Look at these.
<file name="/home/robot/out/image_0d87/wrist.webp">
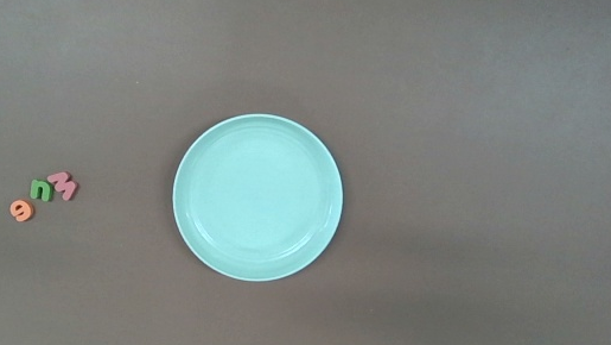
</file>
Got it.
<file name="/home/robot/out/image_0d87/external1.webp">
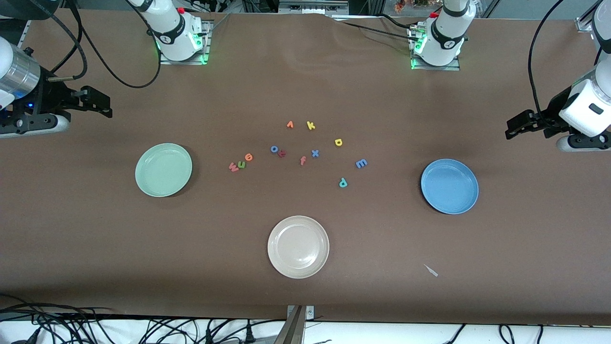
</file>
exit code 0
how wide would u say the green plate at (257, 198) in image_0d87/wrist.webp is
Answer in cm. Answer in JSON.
{"result_cm": 19.8}

